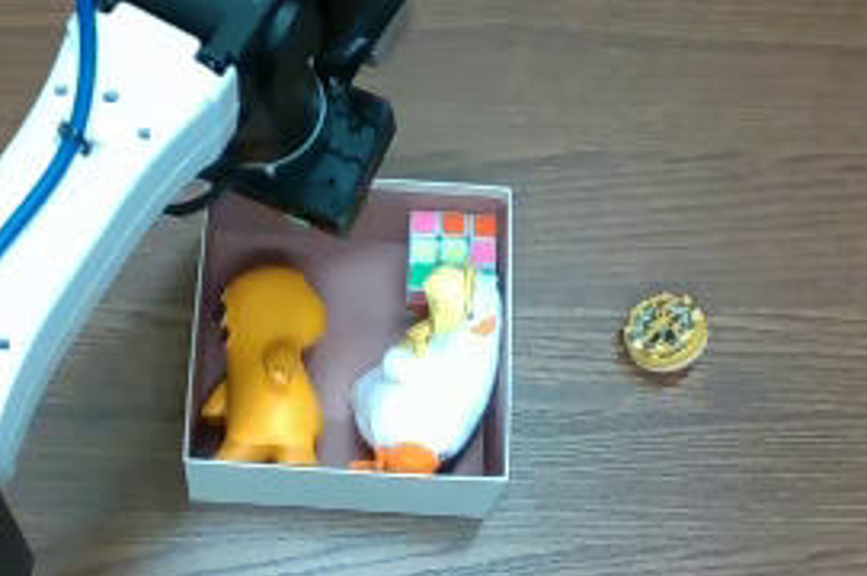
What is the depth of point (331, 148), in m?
0.708
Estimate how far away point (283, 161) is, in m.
0.690
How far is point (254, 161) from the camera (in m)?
0.687
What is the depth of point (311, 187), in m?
0.706
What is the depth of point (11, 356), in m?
0.479
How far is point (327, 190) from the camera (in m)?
0.704
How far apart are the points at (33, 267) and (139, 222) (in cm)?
5.7
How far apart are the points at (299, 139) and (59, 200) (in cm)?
20.3
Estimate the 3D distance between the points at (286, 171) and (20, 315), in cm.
24.7
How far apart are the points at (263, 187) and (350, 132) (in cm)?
4.9
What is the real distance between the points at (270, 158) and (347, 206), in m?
0.045
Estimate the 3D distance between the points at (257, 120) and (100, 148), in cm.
14.6
